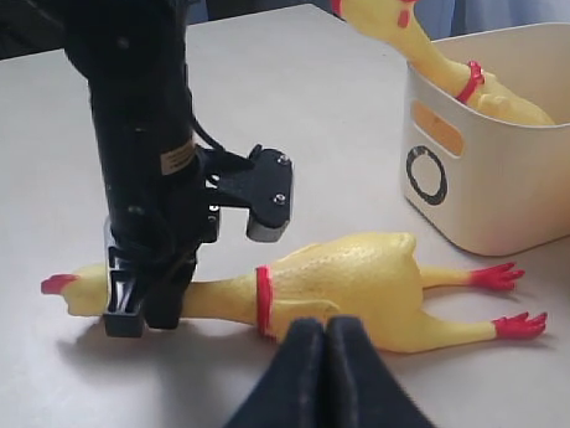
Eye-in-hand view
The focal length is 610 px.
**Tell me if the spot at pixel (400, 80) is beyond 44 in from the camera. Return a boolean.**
False

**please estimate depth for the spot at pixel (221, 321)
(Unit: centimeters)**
Its depth is about 48.9 cm.

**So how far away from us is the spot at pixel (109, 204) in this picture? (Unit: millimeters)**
Maybe 388 mm.

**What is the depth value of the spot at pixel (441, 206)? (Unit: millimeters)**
Depth: 558 mm.

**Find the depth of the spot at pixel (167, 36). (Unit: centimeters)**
Close to 32.1 cm.

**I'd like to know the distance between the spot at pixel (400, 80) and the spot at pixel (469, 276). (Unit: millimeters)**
Roughly 413 mm.

